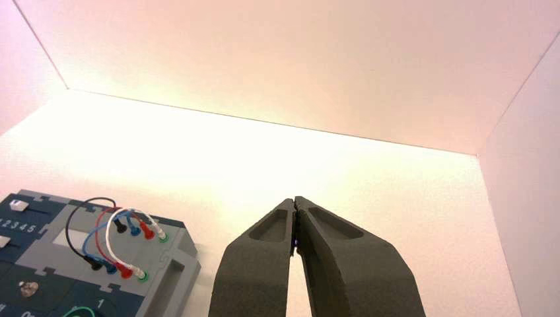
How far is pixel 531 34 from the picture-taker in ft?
1.47

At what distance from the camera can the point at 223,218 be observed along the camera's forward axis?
1.701ft

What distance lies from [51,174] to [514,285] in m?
0.89

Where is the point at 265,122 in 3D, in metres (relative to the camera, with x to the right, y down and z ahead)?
(-0.033, -0.094, 0.713)

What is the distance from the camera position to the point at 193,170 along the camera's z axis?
1.965ft

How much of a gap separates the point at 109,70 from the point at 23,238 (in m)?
0.48

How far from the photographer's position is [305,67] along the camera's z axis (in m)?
0.58

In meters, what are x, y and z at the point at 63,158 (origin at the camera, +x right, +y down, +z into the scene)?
(-0.488, -0.003, 0.632)

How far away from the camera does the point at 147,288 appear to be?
1.181 ft

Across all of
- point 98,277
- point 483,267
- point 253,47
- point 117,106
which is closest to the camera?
point 98,277

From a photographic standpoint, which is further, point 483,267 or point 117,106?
point 117,106

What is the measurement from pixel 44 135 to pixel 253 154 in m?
0.52

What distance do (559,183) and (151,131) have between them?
0.78 metres

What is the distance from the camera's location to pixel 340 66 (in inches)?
22.13

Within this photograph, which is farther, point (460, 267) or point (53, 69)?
point (53, 69)

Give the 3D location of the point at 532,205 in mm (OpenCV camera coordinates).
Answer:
(397, 71, 434)

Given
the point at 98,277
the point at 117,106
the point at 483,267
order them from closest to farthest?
1. the point at 98,277
2. the point at 483,267
3. the point at 117,106

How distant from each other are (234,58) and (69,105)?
1.686 feet

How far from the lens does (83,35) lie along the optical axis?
680 mm

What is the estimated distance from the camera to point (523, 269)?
1.401ft

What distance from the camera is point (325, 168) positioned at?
0.60m

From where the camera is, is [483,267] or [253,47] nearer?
[483,267]

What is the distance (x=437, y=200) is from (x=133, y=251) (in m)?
0.54
